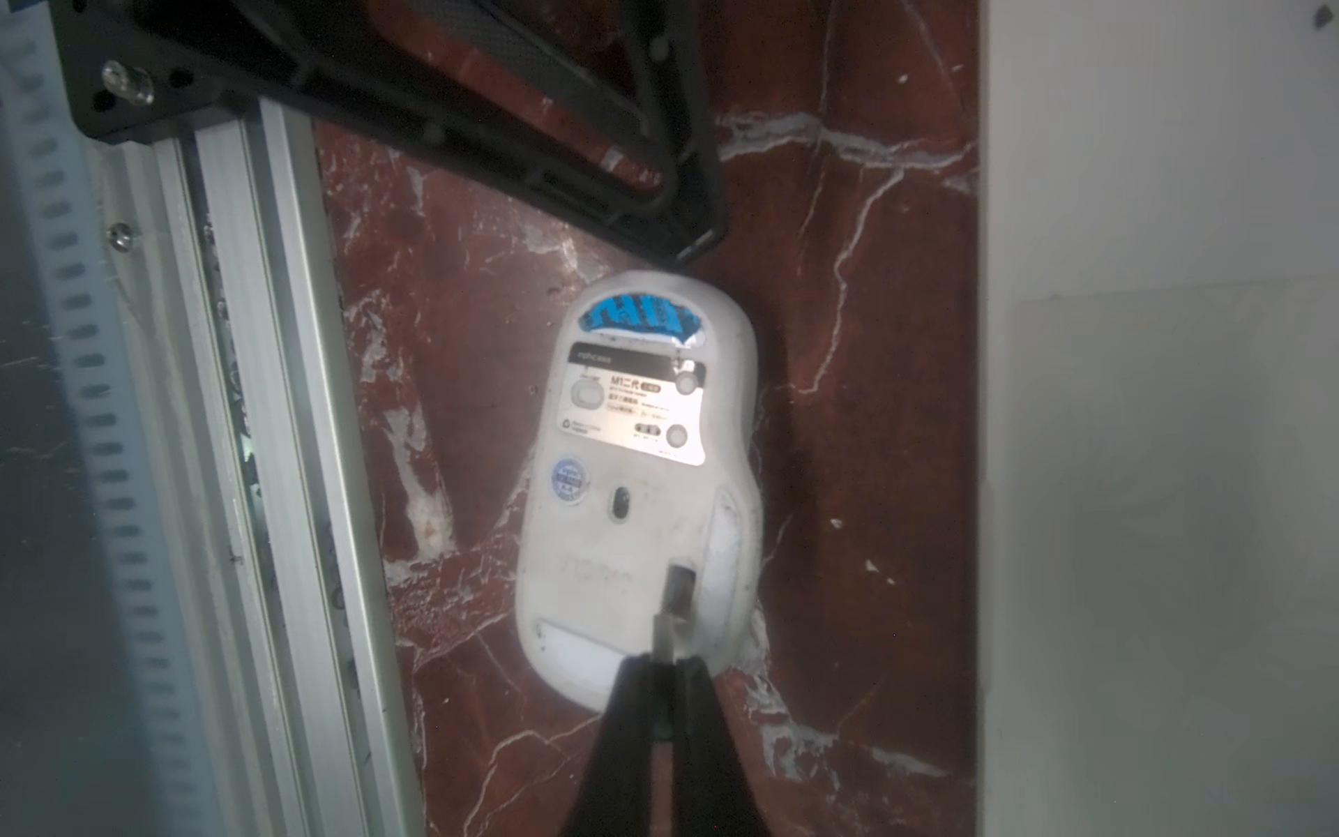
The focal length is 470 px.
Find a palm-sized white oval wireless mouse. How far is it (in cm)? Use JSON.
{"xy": [644, 507], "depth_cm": 11.6}
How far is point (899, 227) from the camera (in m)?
0.125
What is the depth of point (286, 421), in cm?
17.6
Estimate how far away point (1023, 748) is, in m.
0.126
